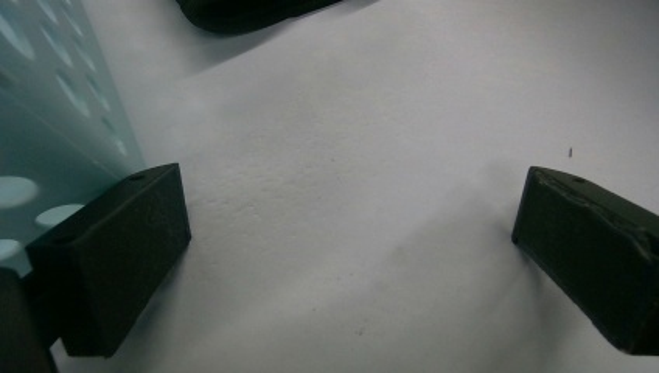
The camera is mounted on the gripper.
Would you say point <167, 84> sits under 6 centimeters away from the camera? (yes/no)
no
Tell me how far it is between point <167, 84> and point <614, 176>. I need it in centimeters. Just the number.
15.2
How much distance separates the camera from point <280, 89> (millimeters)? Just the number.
117
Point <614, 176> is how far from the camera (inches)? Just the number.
4.2
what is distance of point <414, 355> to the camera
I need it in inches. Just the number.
3.3
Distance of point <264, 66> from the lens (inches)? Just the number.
4.8
